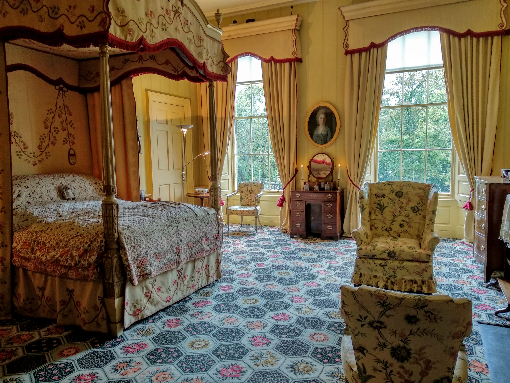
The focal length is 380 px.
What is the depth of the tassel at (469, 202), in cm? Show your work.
Edge pixels: (473, 188), (464, 209)
Physical span ≈ 34.3 cm
Apparent span = sqrt((473 - 464)^2 + (209 - 188)^2) = 23 px
Depth = focal length * physical span / apparent span = 380 * 34.3 / 23 = 566.7 cm
